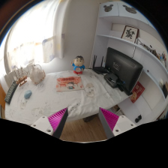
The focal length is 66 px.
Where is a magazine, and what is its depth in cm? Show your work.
Pixel: (70, 83)
Opposite edges: (56, 85), (82, 82)
Size in pixels = sqrt((82 - 56)^2 + (85 - 82)^2) = 26 px
Physical size: about 25.5 cm
Distance from the camera = focal length * physical size / size in pixels = 66 * 25.5 / 26 = 64.7 cm
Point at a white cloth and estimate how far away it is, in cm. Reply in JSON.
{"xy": [52, 103], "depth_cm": 43.7}
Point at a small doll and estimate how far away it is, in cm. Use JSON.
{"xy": [78, 64], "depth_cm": 68.0}
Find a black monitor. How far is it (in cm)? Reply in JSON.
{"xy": [122, 69], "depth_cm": 55.8}
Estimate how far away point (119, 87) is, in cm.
67.9
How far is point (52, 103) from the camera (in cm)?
43.7
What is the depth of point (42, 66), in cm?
81.9
